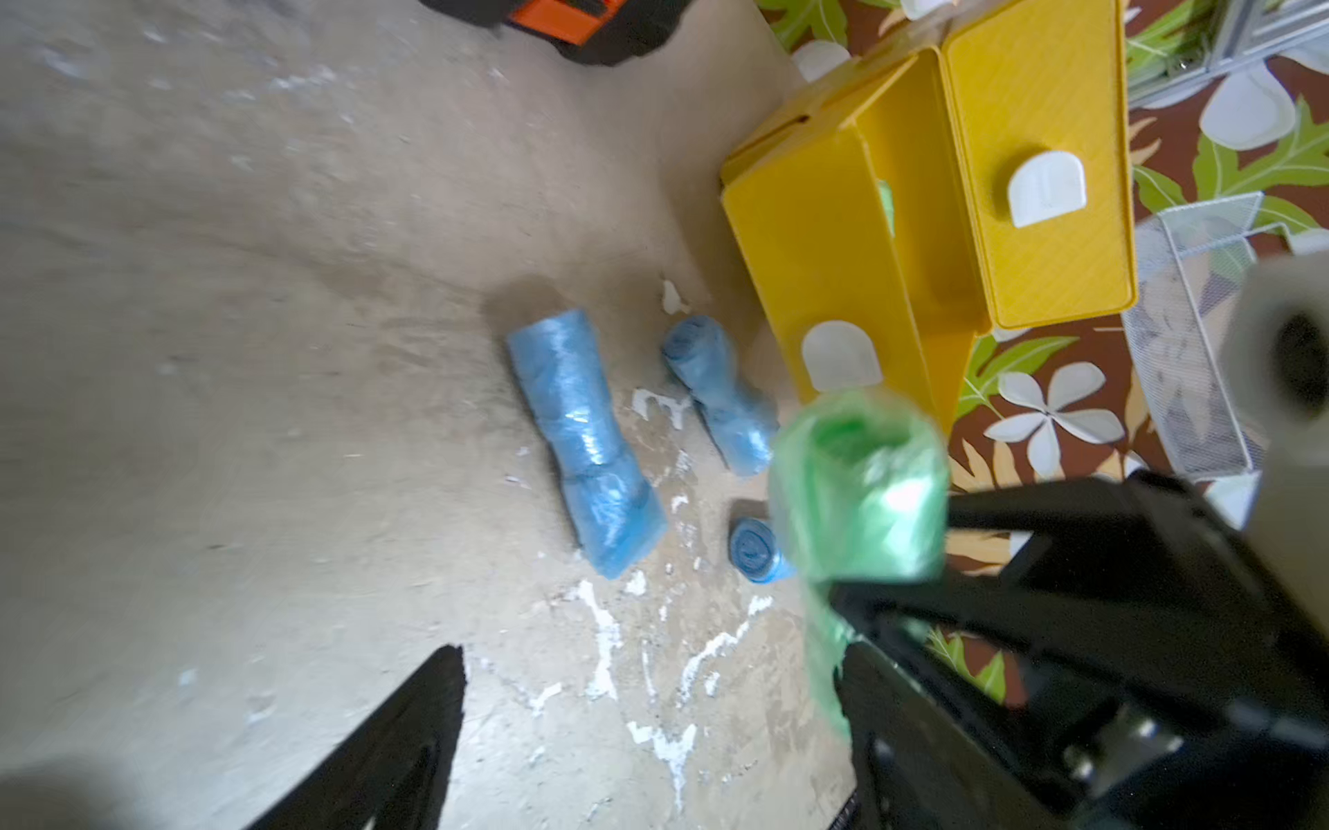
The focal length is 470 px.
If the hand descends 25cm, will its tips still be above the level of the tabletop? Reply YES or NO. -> NO
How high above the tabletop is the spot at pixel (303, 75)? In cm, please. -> approximately 0.0cm
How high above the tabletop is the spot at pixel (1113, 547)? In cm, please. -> approximately 18.8cm
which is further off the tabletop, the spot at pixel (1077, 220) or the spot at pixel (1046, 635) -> the spot at pixel (1077, 220)
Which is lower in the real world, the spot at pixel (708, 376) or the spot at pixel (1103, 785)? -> the spot at pixel (708, 376)
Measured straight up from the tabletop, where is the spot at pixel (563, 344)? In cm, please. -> approximately 3.4cm
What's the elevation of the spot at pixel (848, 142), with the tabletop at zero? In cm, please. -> approximately 12.8cm
